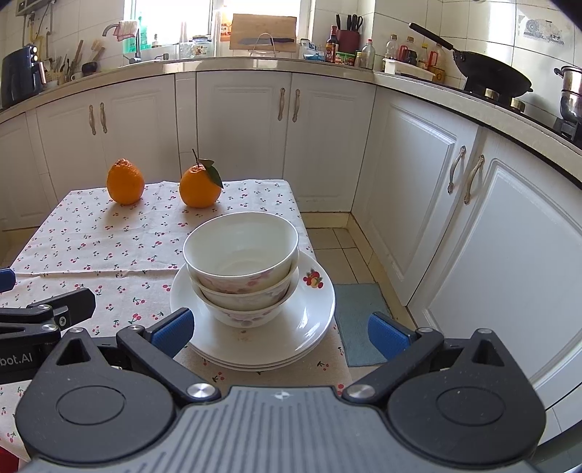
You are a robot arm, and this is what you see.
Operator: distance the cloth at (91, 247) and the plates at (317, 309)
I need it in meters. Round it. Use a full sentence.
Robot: The distance from the cloth at (91, 247) to the plates at (317, 309) is 0.38 m.
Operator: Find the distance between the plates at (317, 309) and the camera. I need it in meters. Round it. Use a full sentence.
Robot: The depth of the plates at (317, 309) is 0.30 m.
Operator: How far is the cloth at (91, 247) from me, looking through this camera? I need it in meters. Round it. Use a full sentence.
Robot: Along the camera's viewing axis, the cloth at (91, 247) is 0.38 m out.
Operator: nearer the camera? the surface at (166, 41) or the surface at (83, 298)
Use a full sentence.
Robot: In the depth comparison of the surface at (166, 41) and the surface at (83, 298), the closer one is the surface at (83, 298).
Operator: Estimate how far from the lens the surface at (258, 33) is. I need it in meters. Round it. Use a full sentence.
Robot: The surface at (258, 33) is at a depth of 1.09 m.
